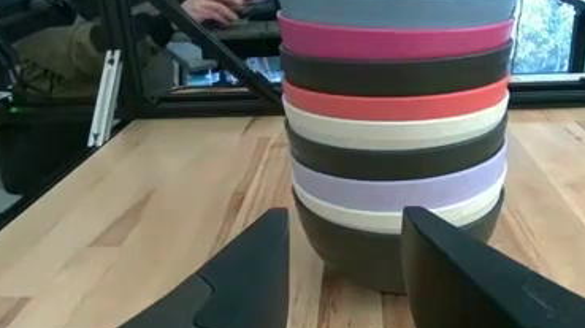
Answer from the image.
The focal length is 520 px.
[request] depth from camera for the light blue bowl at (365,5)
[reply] 26.9 cm
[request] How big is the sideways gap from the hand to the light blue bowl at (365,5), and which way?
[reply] Right 2.2 cm
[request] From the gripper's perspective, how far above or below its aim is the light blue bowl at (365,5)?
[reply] Up 2.7 cm
